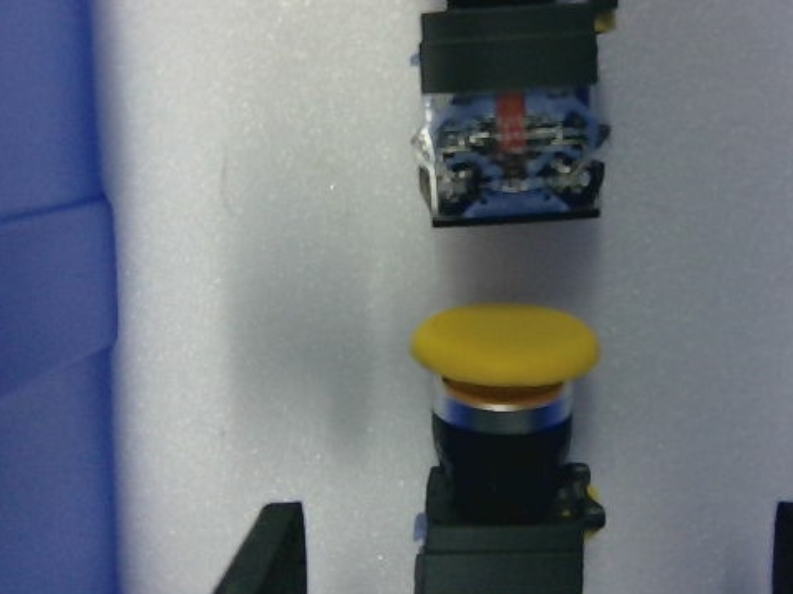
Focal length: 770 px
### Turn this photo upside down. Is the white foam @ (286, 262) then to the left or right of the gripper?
right

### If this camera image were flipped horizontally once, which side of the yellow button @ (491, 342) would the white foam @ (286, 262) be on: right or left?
right

